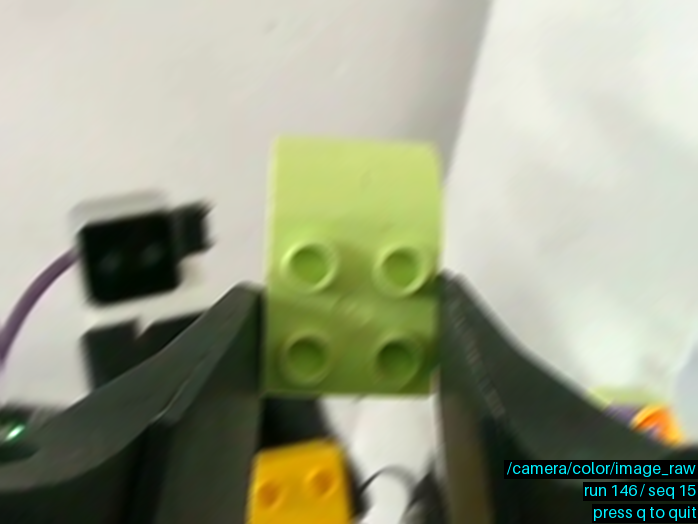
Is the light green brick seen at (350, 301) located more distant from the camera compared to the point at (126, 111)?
No
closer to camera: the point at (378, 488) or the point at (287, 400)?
point at (287, 400)
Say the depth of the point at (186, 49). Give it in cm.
66.7
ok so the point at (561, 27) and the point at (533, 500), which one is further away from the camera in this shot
point at (561, 27)
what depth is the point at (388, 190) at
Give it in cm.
14.7
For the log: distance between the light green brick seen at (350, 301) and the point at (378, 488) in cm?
66.2
